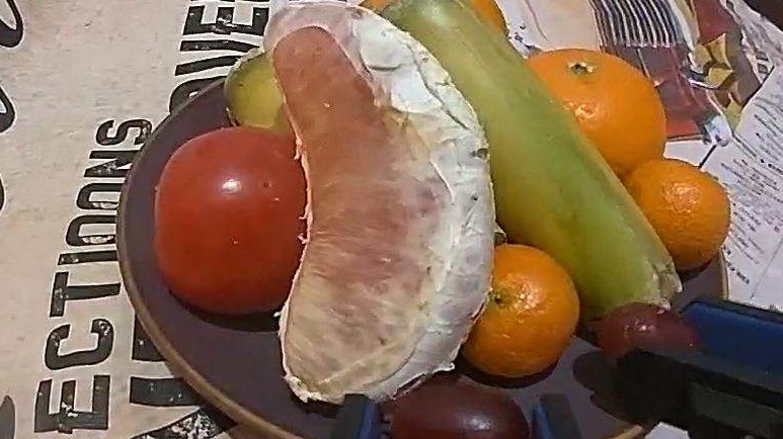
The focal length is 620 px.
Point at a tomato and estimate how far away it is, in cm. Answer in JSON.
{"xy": [230, 203], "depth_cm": 13.8}
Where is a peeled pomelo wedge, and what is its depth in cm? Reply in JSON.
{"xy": [393, 276], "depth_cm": 13.0}
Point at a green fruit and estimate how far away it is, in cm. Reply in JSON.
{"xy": [561, 203], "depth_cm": 16.0}
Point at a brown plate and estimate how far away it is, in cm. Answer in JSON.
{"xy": [230, 359], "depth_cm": 14.0}
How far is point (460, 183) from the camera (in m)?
0.133
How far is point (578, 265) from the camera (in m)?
0.162
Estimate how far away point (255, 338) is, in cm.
15.3
